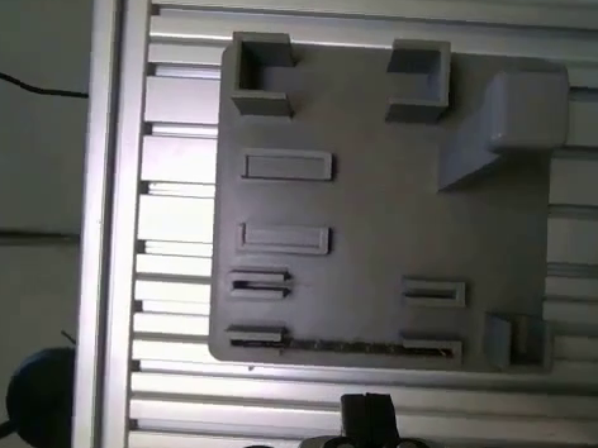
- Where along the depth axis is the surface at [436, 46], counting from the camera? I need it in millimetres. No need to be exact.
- Approximately 291 mm.
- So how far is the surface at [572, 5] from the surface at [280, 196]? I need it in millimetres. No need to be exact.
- Approximately 231 mm.
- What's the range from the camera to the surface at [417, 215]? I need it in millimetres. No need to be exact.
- Approximately 322 mm.
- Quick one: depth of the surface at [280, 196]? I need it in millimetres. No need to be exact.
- Approximately 326 mm.
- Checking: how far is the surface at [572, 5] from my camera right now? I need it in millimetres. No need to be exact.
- Approximately 331 mm.
